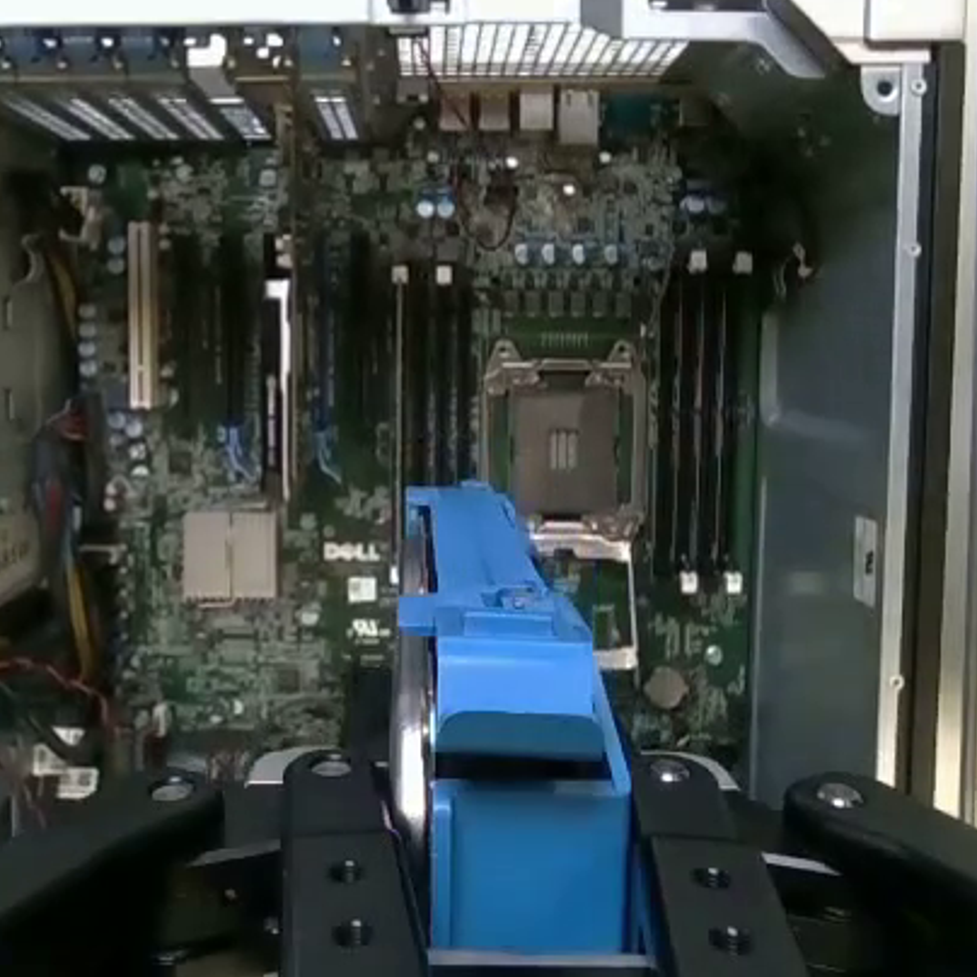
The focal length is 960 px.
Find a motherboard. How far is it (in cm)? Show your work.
Pixel: (376, 330)
Opposite edges: (90, 449), (750, 429)
Size in pixels = √((750 - 90)² + (449 - 429)²) = 660 px
Actual size ≈ 31.5 cm
Distance = focal length · actual size / size in pixels = 960 · 31.5 / 660 = 45.8 cm
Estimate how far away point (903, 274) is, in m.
0.309
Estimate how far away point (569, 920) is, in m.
0.100
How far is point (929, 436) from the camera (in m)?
0.310
